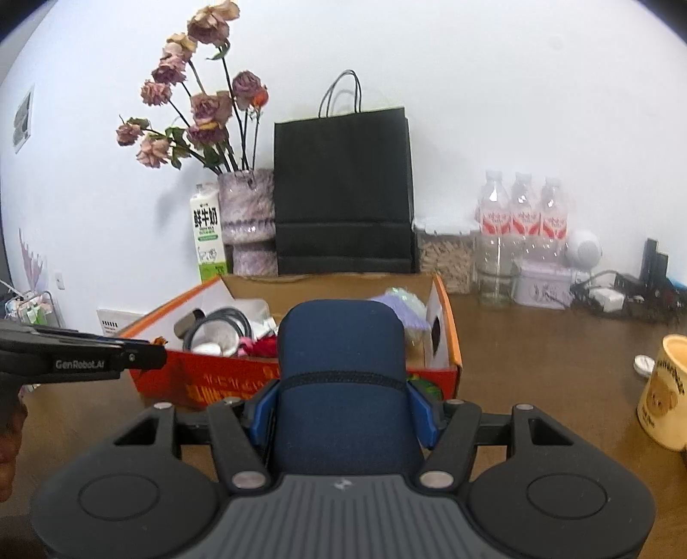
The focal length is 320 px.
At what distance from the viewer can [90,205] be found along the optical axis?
879 mm

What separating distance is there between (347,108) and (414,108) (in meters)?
0.139

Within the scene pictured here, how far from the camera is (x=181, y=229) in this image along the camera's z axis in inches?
31.36

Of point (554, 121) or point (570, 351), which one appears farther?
point (554, 121)

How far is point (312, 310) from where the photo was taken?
0.414 feet

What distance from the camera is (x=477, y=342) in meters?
0.388

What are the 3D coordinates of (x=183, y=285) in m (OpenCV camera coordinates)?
(-0.481, -0.076, 0.866)

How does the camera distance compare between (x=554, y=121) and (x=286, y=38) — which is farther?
(x=286, y=38)

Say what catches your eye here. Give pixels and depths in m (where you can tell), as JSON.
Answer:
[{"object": "yellow mug", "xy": [665, 391]}, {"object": "dark blue zippered case", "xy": [341, 369], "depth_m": 0.114}, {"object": "small white cap", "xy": [643, 365]}]

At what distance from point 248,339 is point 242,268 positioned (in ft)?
1.129

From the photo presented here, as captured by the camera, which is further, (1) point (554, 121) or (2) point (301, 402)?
(1) point (554, 121)

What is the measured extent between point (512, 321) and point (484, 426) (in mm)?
411

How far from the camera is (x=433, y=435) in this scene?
86mm

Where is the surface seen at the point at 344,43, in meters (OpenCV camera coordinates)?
(0.000, -0.571, 0.505)

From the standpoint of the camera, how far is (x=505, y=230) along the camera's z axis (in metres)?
0.520

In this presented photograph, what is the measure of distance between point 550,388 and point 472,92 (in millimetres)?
554

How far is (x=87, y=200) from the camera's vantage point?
2.880 ft

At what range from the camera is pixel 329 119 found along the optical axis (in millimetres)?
495
